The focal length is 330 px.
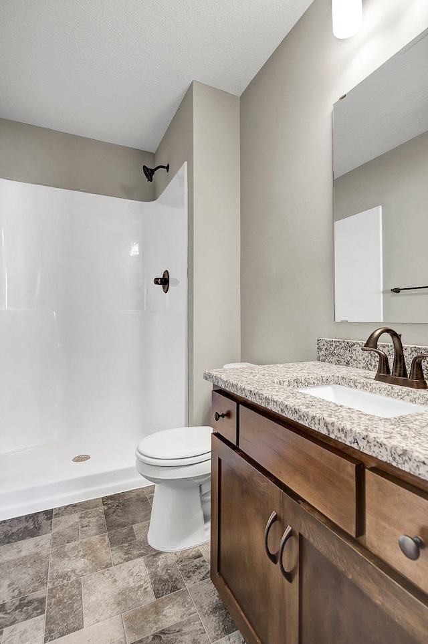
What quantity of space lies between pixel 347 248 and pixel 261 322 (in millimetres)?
719

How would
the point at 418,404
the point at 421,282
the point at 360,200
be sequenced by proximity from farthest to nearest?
the point at 360,200 → the point at 421,282 → the point at 418,404

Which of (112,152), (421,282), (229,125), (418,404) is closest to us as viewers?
(418,404)

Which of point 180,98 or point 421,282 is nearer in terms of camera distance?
point 421,282

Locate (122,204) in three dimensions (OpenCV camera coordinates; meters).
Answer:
(-0.77, -0.99, 2.79)

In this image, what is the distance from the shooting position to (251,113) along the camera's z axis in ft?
6.69

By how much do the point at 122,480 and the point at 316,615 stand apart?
5.20ft

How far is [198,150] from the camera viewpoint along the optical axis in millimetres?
2010

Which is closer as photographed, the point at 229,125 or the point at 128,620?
the point at 128,620

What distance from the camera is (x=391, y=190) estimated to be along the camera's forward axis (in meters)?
1.16

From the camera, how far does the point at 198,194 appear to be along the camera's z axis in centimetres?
200

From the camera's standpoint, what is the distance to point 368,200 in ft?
4.09

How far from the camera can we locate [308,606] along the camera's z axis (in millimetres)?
685

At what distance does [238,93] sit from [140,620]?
2732 millimetres

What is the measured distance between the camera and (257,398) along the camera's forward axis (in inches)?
34.1

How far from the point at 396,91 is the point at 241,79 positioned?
3.95 ft

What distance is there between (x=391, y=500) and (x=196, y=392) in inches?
60.9

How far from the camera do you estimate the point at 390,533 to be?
20.1 inches

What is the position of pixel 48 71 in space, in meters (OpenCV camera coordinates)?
(-0.98, -1.49, 1.96)

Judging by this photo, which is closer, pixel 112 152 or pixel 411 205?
pixel 411 205

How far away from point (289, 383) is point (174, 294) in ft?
4.60

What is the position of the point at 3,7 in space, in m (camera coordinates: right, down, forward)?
(-0.99, -1.49, 1.56)

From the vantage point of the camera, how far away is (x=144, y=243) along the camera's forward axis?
2.90m
